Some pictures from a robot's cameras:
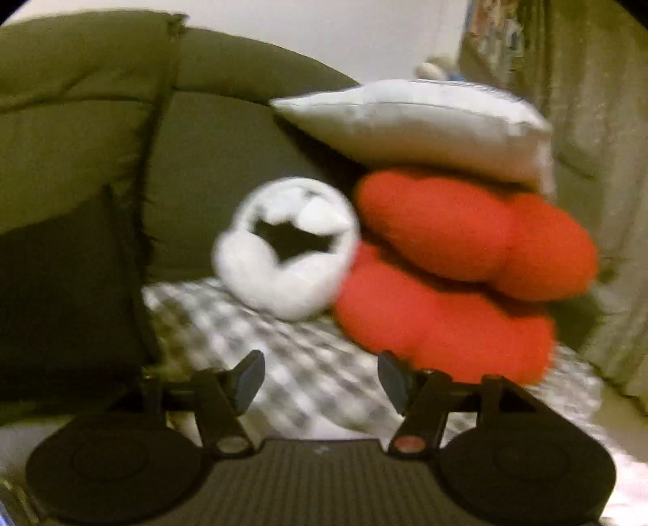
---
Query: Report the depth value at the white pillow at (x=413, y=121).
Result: 27.7 centimetres
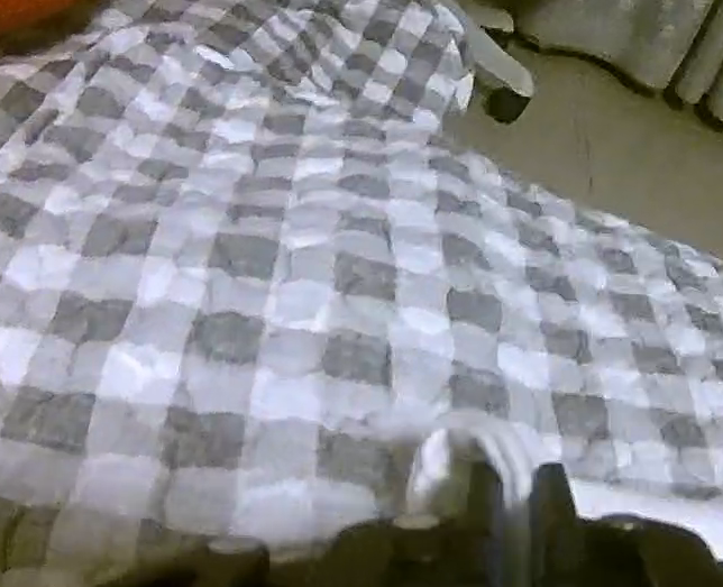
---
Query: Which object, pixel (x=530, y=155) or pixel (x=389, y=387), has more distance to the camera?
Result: Pixel (x=530, y=155)
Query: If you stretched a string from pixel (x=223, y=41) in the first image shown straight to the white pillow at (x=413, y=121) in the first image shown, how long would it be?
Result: 34.2 centimetres
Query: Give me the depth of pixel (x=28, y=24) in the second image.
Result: 29.8 centimetres
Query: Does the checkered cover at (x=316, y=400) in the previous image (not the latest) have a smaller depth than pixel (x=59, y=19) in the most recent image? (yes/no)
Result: Yes
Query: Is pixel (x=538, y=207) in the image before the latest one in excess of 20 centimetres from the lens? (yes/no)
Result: Yes
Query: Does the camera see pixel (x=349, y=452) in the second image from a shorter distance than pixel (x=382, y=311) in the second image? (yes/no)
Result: Yes
